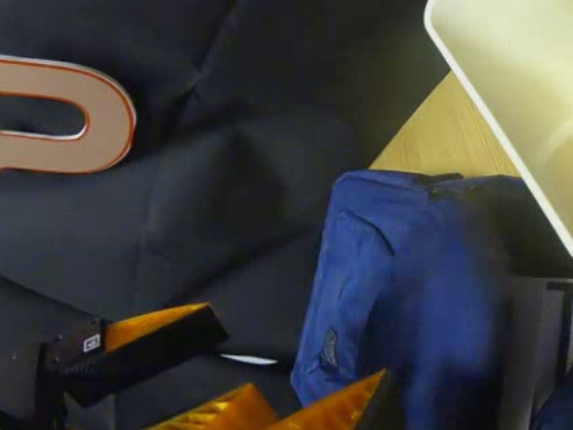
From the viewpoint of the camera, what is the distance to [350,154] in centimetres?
59.7

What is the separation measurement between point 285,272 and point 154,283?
0.809 feet

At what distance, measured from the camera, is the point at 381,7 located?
1.422 ft

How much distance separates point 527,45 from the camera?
0.244m

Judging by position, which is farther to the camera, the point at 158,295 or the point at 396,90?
the point at 158,295

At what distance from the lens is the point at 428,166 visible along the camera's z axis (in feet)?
1.653

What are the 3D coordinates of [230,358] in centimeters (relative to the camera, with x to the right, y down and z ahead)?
(-12.0, 27.6, 73.6)

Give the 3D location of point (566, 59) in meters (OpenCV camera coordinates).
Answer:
(0.191, -0.131, 0.246)

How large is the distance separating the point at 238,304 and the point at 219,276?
64 mm

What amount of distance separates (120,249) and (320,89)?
439mm

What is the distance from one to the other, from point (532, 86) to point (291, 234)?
0.434 meters

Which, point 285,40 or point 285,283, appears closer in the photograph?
point 285,40

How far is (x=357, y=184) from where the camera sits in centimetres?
41.7

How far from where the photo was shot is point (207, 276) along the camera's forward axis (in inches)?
26.25

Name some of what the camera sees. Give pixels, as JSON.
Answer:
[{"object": "pale book", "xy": [536, 357]}]

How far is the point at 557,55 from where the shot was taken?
0.804ft

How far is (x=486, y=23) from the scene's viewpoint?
0.782ft

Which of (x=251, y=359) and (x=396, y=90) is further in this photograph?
(x=251, y=359)
